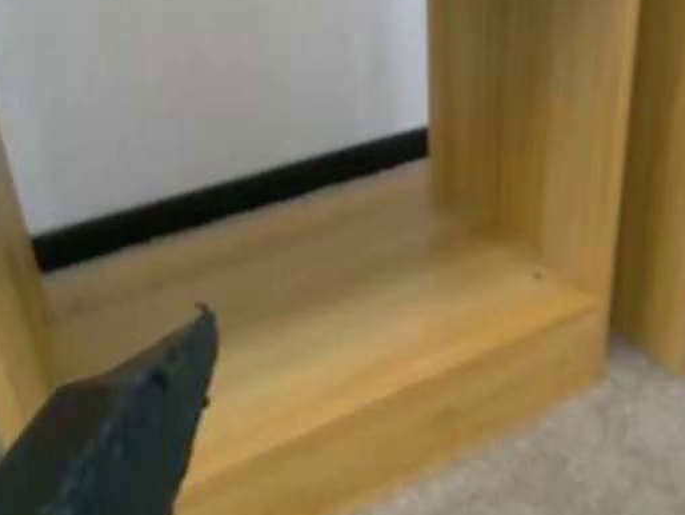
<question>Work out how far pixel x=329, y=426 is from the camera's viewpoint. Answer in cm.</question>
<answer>About 59.8cm.</answer>
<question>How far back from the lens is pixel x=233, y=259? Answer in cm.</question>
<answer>About 85.5cm.</answer>
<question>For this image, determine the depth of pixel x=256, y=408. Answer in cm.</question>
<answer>About 61.9cm.</answer>
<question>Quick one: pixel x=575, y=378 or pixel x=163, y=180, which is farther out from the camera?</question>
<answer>Pixel x=163, y=180.</answer>
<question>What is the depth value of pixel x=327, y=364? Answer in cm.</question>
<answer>About 66.2cm.</answer>
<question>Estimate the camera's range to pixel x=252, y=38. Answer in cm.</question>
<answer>About 113.2cm.</answer>
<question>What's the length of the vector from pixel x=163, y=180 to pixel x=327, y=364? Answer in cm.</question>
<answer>About 58.2cm.</answer>
